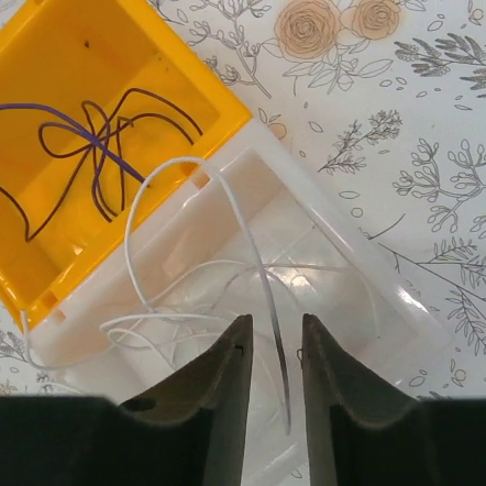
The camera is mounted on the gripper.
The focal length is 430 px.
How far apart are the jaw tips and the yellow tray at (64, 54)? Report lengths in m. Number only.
0.192

